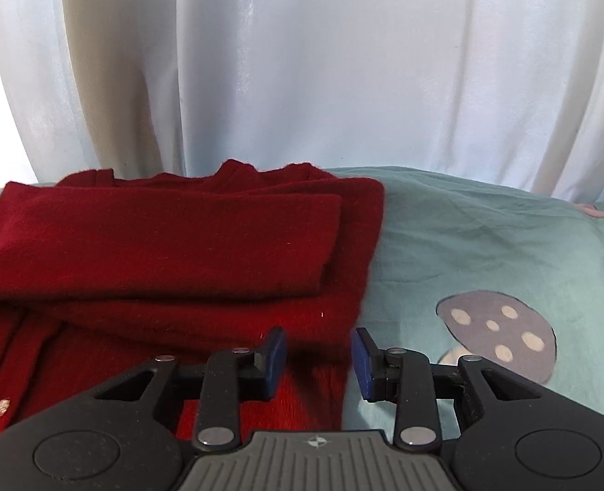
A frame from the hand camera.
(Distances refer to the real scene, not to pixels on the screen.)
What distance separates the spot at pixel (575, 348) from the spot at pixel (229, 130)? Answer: around 0.382 m
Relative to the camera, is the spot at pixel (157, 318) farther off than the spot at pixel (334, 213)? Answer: no
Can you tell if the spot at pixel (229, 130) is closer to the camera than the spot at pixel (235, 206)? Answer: no
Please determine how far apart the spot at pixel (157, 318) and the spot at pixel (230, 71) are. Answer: around 0.262 m
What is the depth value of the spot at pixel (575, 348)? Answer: around 0.166 m
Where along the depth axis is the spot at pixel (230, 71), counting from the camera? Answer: around 0.321 m
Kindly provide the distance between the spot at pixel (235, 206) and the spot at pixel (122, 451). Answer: around 0.215 m
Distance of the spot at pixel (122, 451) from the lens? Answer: around 0.047 m
